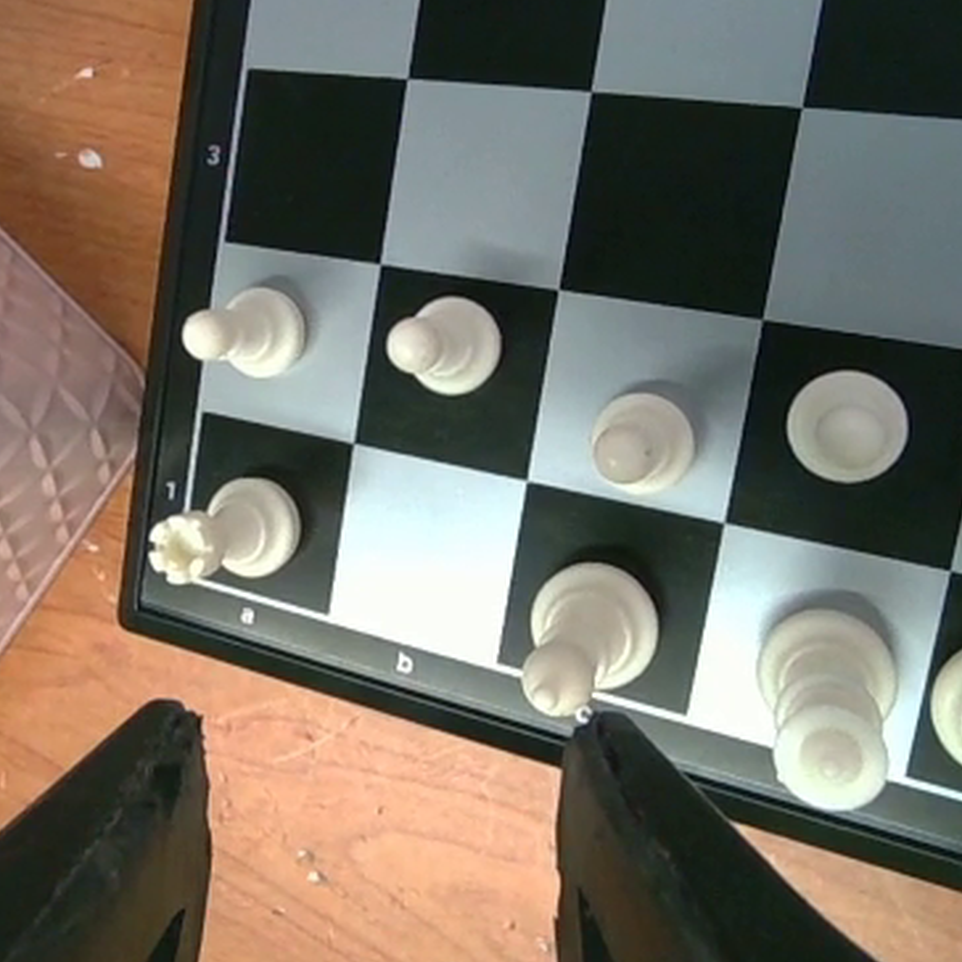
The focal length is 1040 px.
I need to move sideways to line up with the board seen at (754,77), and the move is 0.053m to the right.
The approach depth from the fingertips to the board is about 0.089m.
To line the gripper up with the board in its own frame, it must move 0.044m up.
